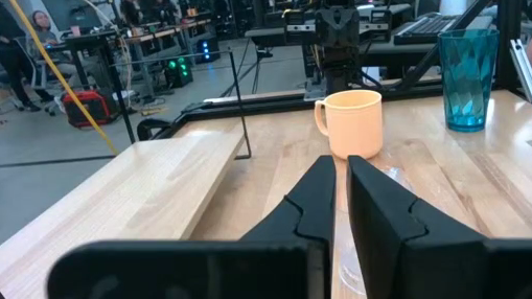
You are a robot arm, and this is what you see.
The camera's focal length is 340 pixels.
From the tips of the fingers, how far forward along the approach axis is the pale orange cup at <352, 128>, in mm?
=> approx. 348 mm
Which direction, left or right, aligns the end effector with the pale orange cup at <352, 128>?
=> right
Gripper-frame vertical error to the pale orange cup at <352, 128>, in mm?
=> 127 mm down
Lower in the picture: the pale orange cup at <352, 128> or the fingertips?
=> the fingertips
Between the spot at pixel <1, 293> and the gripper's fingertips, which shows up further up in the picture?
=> the gripper's fingertips
